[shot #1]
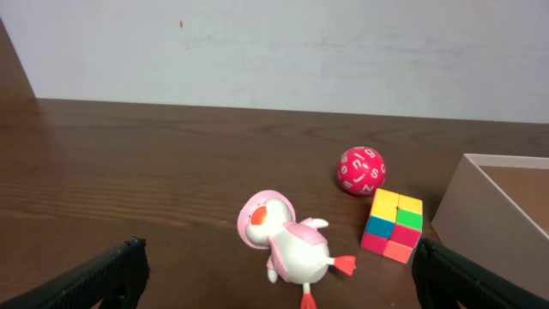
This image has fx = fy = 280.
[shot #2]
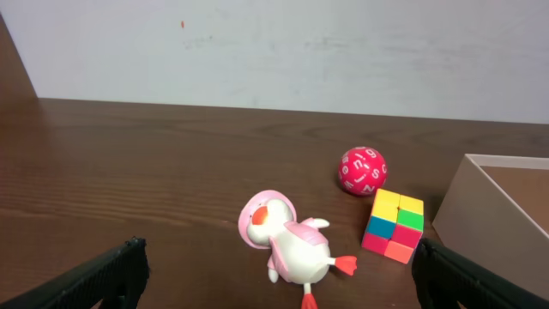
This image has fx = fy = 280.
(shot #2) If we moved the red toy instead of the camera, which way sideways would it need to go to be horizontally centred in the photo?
Left.

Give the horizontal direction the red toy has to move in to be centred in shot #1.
Left.

